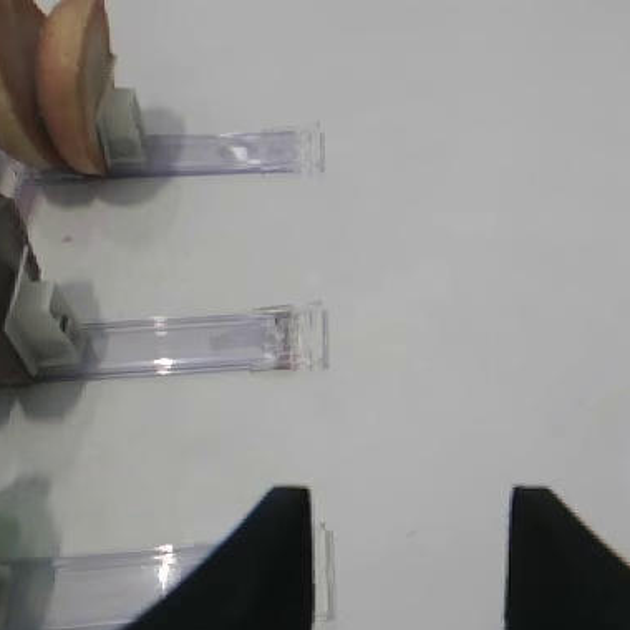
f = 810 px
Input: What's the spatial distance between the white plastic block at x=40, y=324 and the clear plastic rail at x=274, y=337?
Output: 4.2 inches
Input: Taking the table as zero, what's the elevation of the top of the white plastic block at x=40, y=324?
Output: 1.7 inches
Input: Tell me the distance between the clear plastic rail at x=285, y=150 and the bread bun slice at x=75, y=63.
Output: 5.0 inches
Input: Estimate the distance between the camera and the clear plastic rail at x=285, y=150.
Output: 19.6 inches
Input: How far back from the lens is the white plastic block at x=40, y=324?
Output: 14.4 inches
